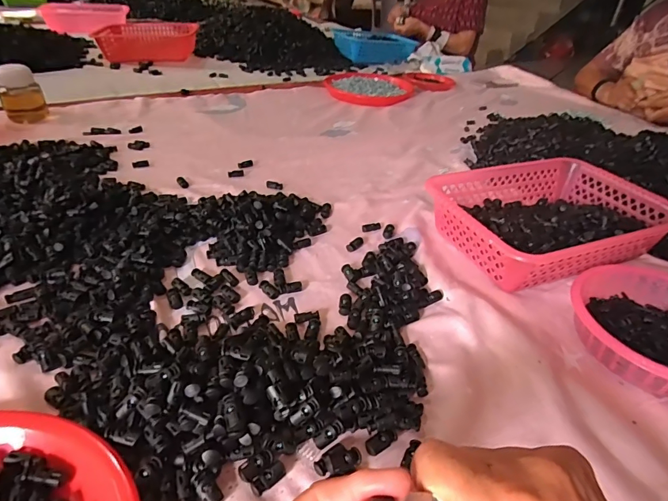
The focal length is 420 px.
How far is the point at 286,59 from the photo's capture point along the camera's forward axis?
4.333ft

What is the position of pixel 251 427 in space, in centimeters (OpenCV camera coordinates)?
(-6.5, 14.0, 33.2)

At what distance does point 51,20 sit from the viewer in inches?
56.48

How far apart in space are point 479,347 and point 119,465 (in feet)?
1.116

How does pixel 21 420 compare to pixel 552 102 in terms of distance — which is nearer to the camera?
pixel 21 420

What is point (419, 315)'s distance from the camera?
1.547ft

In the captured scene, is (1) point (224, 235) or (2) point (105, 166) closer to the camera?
(1) point (224, 235)

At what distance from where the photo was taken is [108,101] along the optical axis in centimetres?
94.1

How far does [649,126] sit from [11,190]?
132.3cm

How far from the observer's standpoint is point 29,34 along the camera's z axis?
1161 millimetres

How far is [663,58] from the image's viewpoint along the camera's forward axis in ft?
3.557

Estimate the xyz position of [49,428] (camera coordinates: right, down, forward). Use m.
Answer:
(-0.220, 0.138, 0.326)

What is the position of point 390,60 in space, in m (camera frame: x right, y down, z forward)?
(0.182, -0.611, 1.349)

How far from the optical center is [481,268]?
53.6cm

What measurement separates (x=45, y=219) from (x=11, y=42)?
87.4cm

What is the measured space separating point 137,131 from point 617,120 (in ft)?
3.744

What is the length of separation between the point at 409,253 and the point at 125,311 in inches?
13.33

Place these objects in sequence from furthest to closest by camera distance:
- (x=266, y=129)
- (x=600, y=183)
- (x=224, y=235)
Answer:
(x=266, y=129), (x=600, y=183), (x=224, y=235)

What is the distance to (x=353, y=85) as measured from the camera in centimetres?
111.5

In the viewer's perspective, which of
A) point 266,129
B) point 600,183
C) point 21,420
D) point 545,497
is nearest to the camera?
point 545,497

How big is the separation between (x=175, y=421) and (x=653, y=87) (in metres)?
1.351

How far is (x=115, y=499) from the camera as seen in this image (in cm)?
29.3

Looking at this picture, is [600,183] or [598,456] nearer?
[598,456]
